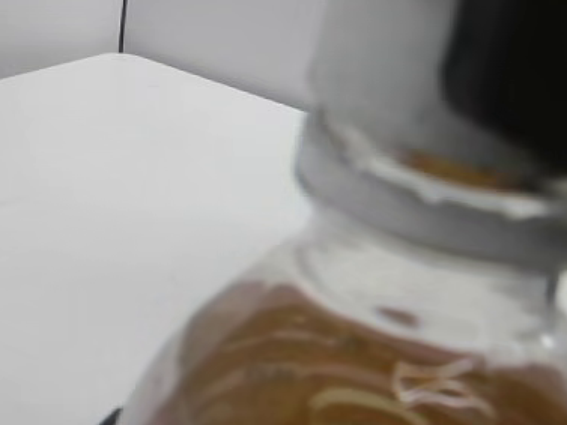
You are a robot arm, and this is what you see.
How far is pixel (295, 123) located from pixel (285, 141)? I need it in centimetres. 4.9 centimetres
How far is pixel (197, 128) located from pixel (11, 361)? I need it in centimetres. 31.7 centimetres
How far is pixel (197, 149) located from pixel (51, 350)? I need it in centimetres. 26.0 centimetres
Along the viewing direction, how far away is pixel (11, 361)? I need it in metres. 0.324 metres
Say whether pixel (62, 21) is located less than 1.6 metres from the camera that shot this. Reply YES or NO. YES
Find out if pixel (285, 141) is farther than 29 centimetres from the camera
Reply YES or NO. YES
